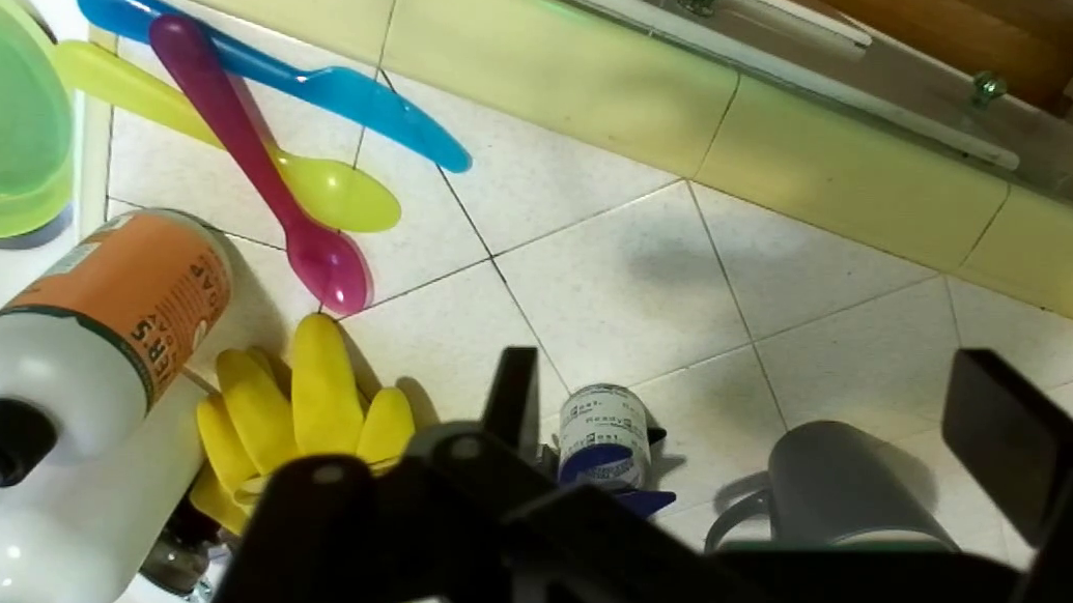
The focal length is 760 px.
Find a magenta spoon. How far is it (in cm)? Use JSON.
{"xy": [327, 260], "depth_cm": 38.0}
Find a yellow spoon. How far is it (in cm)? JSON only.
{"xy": [349, 203], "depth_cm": 37.4}
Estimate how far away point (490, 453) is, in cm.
11.6
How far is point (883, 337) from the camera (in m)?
0.431
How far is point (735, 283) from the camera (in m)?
0.409
